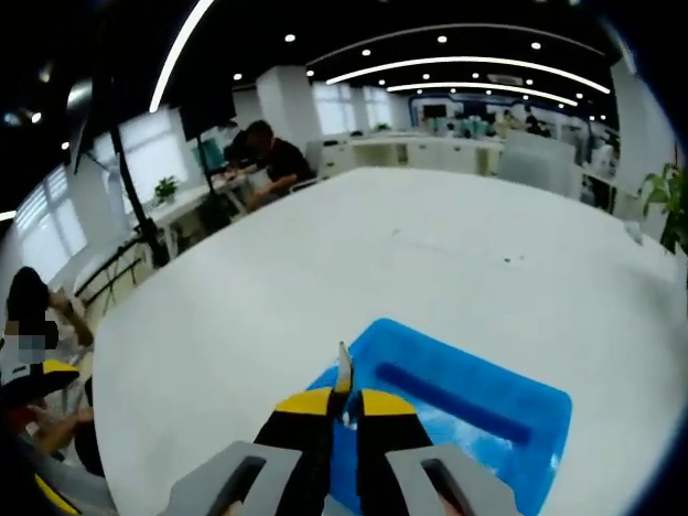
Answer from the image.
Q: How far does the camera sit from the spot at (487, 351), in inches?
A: roughly 7.1 in
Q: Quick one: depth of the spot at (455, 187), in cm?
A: roughly 60.9 cm
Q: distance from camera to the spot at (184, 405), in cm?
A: roughly 16.7 cm
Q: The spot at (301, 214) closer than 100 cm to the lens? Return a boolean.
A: true
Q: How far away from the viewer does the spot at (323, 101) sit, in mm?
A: roughly 3985 mm
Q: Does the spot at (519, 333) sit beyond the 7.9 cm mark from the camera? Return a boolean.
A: true
